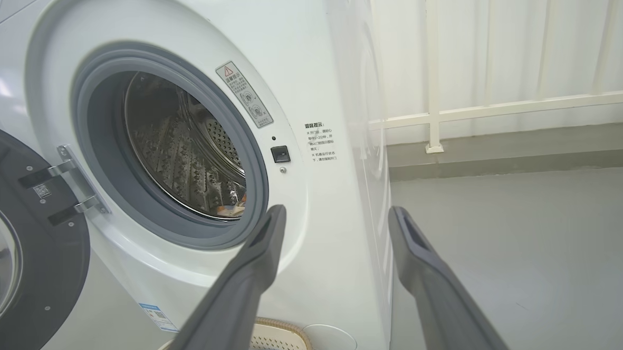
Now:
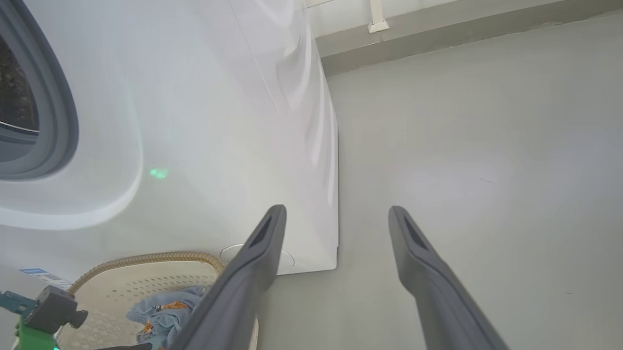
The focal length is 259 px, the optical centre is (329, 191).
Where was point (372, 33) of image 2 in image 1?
[428, 153]
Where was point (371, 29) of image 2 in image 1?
[428, 150]
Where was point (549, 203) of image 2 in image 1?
[579, 339]
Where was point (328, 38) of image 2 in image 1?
[392, 150]
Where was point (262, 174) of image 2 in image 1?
[360, 282]
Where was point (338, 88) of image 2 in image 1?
[396, 194]
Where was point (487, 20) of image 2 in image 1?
[531, 158]
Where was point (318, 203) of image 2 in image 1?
[384, 303]
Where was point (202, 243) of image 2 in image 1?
[295, 317]
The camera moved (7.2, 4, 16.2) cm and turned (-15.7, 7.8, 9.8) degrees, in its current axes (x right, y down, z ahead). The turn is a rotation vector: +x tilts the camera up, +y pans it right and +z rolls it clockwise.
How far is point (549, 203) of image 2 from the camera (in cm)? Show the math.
Match in image 1: (579, 339)
Lens distortion: too large to triangulate
Estimated depth ≈ 41.9 cm
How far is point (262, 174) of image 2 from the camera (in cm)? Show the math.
Match in image 1: (360, 282)
Lens distortion: small
With the camera's turn undone = (360, 282) rotated by (15.7, -7.8, -9.8) degrees = (332, 204)
Parallax in x = 332 - 262 = 70 px
Pixels from centre = 332 - 329 = 3 px
Depth = (focal length × move right - pixels from centre × move ahead) / parallax = (259 × 7.2 - 3 × 16.2) / 70 = (1864.8 - 48.6) / 70 = 1816.2 / 70 = 25.9 cm
